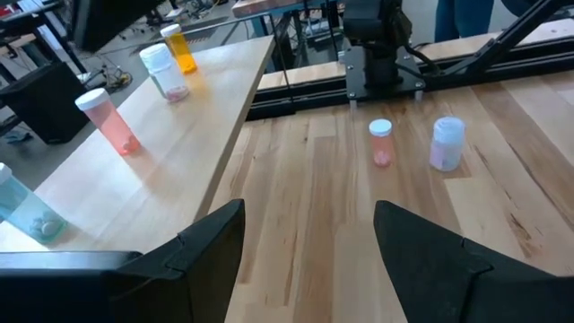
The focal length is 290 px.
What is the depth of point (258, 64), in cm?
37.3
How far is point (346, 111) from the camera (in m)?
0.50
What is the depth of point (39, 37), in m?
3.00
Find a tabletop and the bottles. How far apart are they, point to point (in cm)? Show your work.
Tabletop: pixel (360, 223), depth ≈ 33.1 cm
Bottles: pixel (381, 142), depth ≈ 36.4 cm
Offset across the image ≈ 10.2 cm
Depth offset = 36.4 − 33.1 = 3.3 cm
Straight-line distance = √(offset across the image² + depth offset²) = √(10.2² + 3.3²) = 10.7 cm
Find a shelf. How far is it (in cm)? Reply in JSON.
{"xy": [170, 135], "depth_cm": 29.1}
